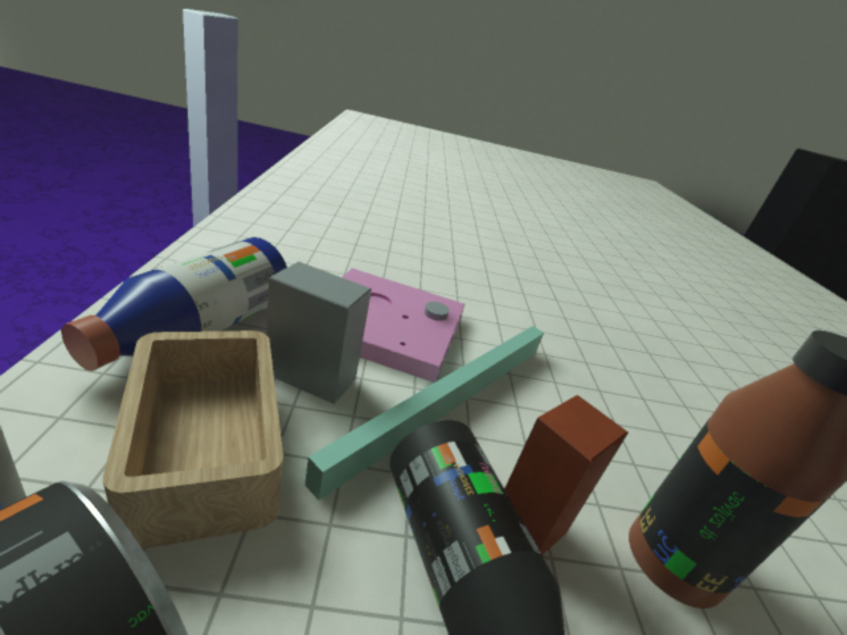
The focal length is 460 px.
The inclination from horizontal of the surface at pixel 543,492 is 90 degrees.
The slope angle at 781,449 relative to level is 66 degrees.
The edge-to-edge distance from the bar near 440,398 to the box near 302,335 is 4cm.
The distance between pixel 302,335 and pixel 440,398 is 10cm.
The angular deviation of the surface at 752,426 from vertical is 25 degrees.
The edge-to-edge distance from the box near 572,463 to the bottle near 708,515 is 4cm.
